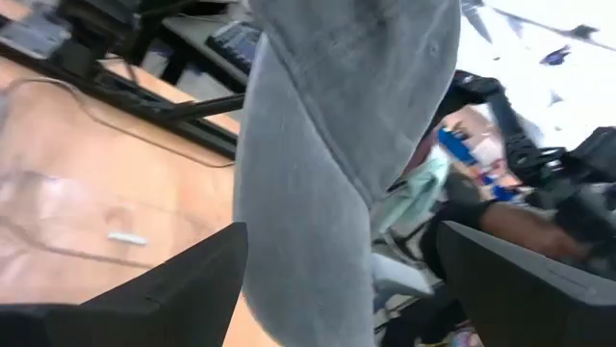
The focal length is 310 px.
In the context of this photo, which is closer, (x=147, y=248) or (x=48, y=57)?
(x=147, y=248)

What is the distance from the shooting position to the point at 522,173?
529 millimetres

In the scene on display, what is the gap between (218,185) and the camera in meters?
0.53

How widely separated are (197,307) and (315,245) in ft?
0.24

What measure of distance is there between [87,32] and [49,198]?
10.40 inches

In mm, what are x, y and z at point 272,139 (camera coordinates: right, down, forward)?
(-15, -15, 126)

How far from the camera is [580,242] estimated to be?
1.587 ft

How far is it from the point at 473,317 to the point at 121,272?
33.2cm

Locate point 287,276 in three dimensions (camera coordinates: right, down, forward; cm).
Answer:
(-1.0, 4.4, 13.7)

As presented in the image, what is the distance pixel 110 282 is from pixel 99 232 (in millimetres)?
61

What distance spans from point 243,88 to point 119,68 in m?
0.32

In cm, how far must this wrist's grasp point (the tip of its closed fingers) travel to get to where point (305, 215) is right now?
2.8

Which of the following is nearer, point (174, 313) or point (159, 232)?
point (174, 313)

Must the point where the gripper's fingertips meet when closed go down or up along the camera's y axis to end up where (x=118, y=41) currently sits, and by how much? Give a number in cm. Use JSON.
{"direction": "up", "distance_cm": 21.7}

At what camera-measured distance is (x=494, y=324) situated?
0.08 metres

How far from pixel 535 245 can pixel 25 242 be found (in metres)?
0.69

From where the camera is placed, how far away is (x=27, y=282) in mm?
254

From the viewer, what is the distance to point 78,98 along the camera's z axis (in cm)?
45.2

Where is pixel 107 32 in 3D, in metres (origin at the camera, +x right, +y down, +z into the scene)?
(-0.287, -0.203, 0.435)

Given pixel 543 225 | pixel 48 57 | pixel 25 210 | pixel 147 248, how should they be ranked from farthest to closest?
pixel 543 225, pixel 48 57, pixel 147 248, pixel 25 210

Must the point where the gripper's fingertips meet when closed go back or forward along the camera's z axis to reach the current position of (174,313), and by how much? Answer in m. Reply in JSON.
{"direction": "back", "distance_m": 0.048}

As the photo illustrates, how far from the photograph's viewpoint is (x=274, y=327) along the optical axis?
13.9 centimetres

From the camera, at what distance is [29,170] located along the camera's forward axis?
0.33 metres

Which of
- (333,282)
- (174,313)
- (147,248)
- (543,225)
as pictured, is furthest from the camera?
(543,225)

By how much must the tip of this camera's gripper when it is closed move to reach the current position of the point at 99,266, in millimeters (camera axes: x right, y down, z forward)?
(-217, 69, 192)

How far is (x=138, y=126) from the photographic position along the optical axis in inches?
19.58

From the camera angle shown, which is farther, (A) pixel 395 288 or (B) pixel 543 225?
(A) pixel 395 288
